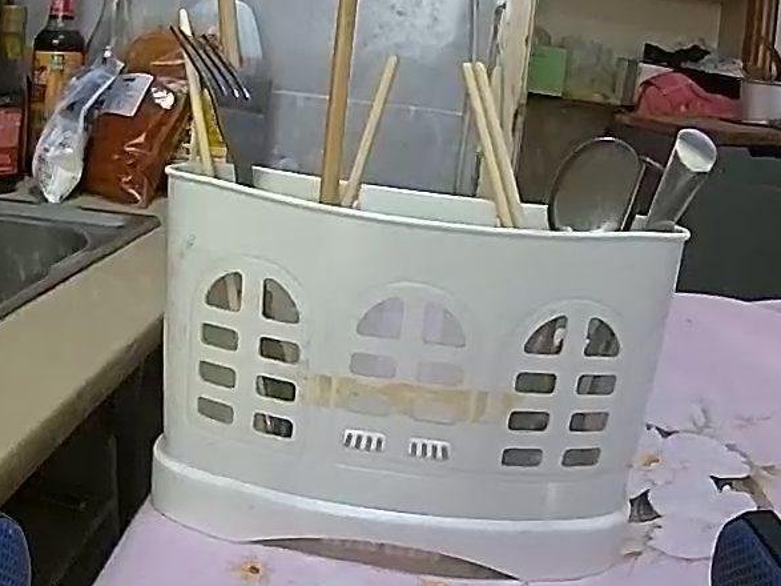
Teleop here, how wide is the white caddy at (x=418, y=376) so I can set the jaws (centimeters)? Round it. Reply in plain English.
From the image, the width of the white caddy at (x=418, y=376) is estimated at 17 cm.
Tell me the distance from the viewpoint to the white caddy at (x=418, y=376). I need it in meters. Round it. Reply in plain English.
From the viewpoint of this photo, the white caddy at (x=418, y=376) is 0.26 m away.
